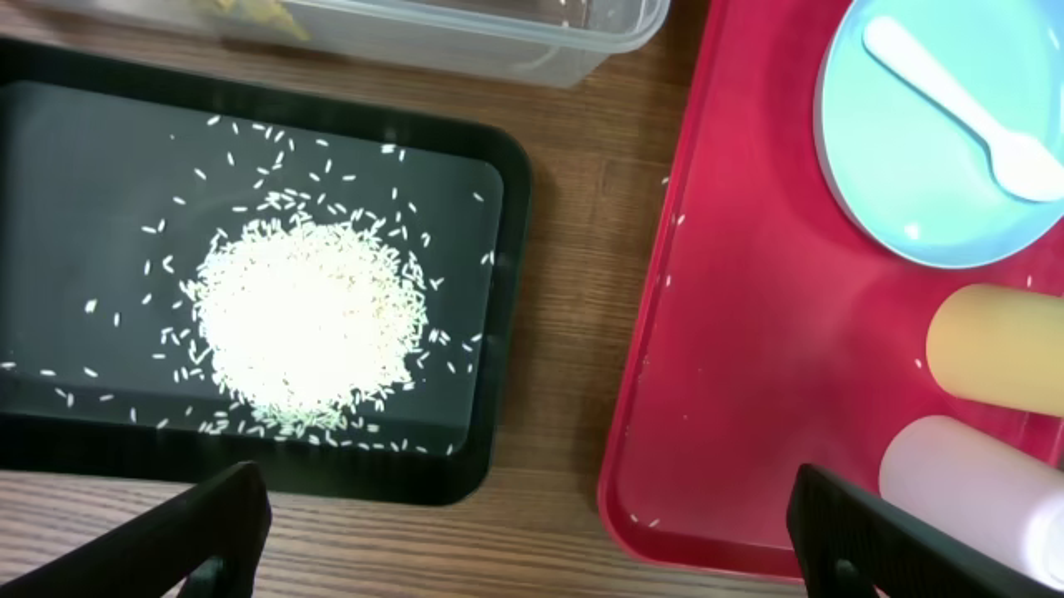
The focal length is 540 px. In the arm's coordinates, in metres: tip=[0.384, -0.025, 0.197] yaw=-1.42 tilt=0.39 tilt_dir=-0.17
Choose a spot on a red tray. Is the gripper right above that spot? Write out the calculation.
Red tray: pixel (777, 379)
Going straight down, the gripper lands at: (481, 331)
Offset right in the image ≈ 0.179 m
Offset up in the image ≈ -0.031 m
Image right, in the arm's axes = (cos(yaw), sin(yaw)) = (cos(-1.42), sin(-1.42)) = (0.150, -0.989)
Image up, in the arm's axes = (-sin(yaw), cos(yaw)) = (0.989, 0.150)
Move = offset right × image right + offset up × image up = 0.179 × (0.150, -0.989) + (-0.031) × (0.989, 0.150) = (-0.004, -0.182) m
Goal = tip + move = (0.384, -0.025) + (-0.004, -0.182) = (0.380, -0.207) m
Length of the move = √((-0.004)² + (-0.182)²) = 0.182 m
Lined up (within 0.02 m)? 0.182 ≥ 0.02, so no
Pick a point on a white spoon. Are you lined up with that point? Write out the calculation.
White spoon: pixel (1028, 171)
Going straight down, the gripper lands at: (481, 331)
Offset right in the image ≈ 0.330 m
Offset up in the image ≈ 0.095 m
Image right, in the arm's axes = (cos(yaw), sin(yaw)) = (cos(-1.42), sin(-1.42)) = (0.150, -0.989)
Image up, in the arm's axes = (-sin(yaw), cos(yaw)) = (0.989, 0.150)
Move = offset right × image right + offset up × image up = 0.330 × (0.150, -0.989) + 0.095 × (0.989, 0.150) = (0.143, -0.312) m
Goal = tip + move = (0.384, -0.025) + (0.143, -0.312) = (0.527, -0.337) m
Length of the move = √(0.143² + (-0.312)²) = 0.343 m
Lined up (within 0.02 m)? 0.343 ≥ 0.02, so no
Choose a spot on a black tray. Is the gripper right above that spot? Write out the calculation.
Black tray: pixel (108, 138)
Going straight down, the gripper lands at: (481, 331)
Offset right in the image ≈ -0.183 m
Offset up in the image ≈ 0.098 m
Image right, in the arm's axes = (cos(yaw), sin(yaw)) = (cos(-1.42), sin(-1.42)) = (0.150, -0.989)
Image up, in the arm's axes = (-sin(yaw), cos(yaw)) = (0.989, 0.150)
Move = offset right × image right + offset up × image up = -0.183 × (0.150, -0.989) + 0.098 × (0.989, 0.150) = (0.069, 0.196) m
Goal = tip + move = (0.384, -0.025) + (0.069, 0.196) = (0.453, 0.171) m
Length of the move = √(0.069² + 0.196²) = 0.208 m
Lined up (within 0.02 m)? 0.208 ≥ 0.02, so no
